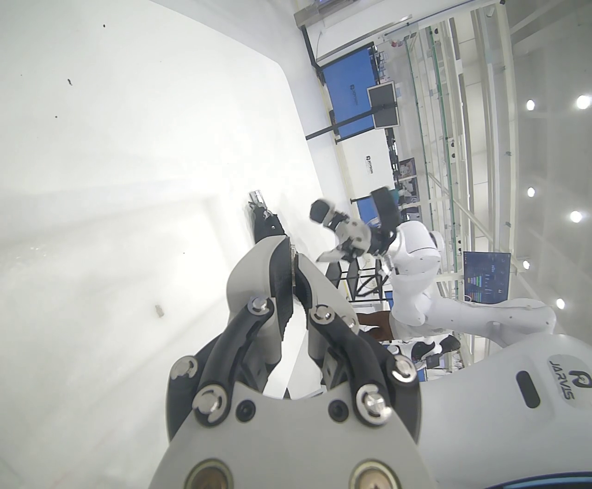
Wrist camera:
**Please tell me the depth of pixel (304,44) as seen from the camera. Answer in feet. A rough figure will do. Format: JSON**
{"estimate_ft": 11}

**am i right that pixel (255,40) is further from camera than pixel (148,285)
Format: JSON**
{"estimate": true}

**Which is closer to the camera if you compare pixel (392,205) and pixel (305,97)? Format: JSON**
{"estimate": "pixel (392,205)"}

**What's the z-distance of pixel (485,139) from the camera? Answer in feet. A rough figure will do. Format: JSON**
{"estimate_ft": 13}

